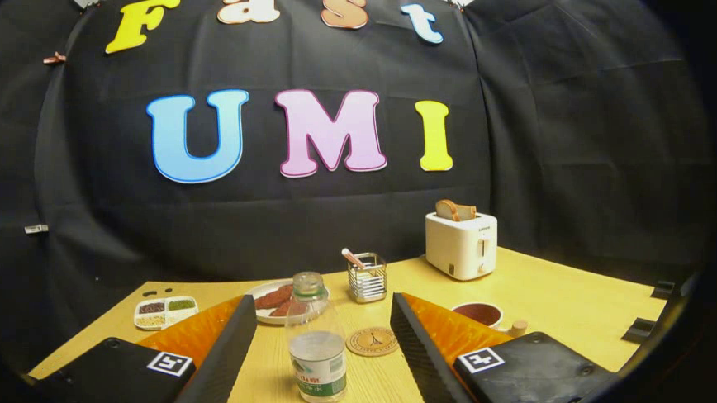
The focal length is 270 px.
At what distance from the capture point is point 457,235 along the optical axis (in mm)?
619

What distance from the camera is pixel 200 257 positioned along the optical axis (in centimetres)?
68.2

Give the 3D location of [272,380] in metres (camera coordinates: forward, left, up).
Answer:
(0.297, 0.113, -0.303)

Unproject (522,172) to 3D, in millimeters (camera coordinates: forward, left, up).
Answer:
(1066, -751, 139)

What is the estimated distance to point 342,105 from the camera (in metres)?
0.84

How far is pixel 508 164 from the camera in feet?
3.63

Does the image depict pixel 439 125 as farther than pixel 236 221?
Yes

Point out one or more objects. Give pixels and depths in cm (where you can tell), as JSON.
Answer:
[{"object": "bottle", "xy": [316, 342], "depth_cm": 22.1}, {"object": "small divided dish", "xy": [165, 312], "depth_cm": 44.1}, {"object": "white toaster", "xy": [461, 244], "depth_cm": 61.0}, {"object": "cup", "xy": [479, 312], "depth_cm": 34.6}, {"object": "wire holder", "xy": [367, 277]}, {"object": "round coaster", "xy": [373, 342], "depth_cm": 39.8}]

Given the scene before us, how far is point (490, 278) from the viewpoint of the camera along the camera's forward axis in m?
0.60

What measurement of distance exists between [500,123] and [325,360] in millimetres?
1297

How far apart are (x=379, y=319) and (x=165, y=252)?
0.64 meters

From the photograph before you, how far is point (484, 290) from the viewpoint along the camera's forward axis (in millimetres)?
546

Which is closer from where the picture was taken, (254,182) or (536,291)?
(536,291)

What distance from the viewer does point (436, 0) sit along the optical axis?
1.07 m

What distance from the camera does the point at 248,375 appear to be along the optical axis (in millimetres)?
300

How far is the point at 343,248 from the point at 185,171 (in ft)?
1.80

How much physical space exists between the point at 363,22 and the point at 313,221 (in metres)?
0.94

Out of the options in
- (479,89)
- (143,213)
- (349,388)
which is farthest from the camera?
(479,89)
